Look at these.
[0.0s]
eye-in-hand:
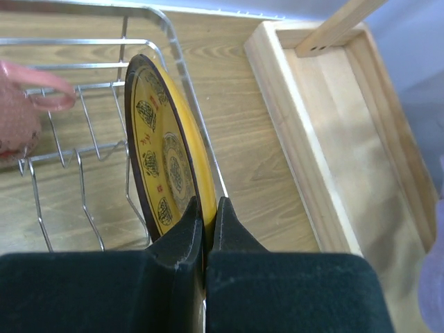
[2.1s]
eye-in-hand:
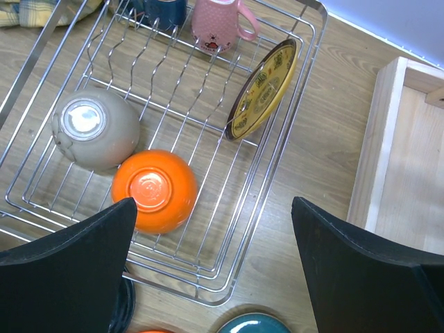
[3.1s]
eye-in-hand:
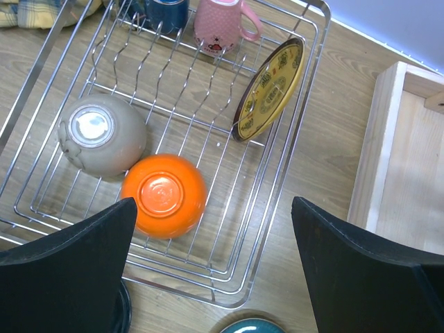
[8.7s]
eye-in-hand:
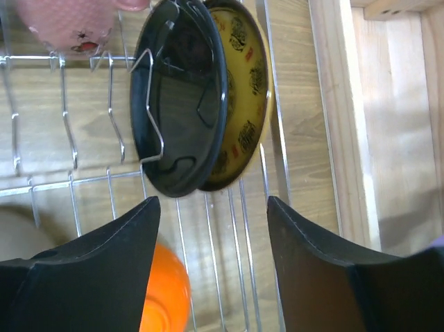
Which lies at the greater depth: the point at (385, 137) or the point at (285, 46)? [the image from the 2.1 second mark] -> The point at (385, 137)
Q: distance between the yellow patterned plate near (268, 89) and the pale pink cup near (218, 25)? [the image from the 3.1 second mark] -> Approx. 11.2 cm
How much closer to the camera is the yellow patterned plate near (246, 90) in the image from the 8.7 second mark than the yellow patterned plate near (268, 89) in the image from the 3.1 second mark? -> 14.4 cm
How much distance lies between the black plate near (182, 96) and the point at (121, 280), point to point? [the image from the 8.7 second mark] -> Approx. 13.1 cm
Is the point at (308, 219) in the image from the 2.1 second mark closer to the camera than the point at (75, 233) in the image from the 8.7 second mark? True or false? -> True
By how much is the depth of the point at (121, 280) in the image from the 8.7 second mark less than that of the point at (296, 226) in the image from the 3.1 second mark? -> 4.5 cm
